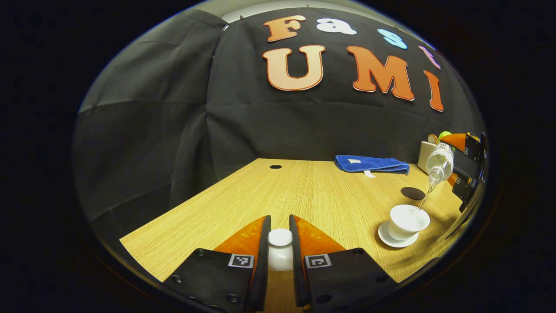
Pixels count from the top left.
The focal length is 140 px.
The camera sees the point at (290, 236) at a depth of 4.1 inches.
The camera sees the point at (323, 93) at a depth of 22.7 inches.
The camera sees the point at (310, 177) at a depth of 20.1 inches.
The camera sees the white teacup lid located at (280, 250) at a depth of 3.5 inches.
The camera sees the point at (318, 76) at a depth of 21.4 inches.
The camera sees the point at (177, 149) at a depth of 19.4 inches.
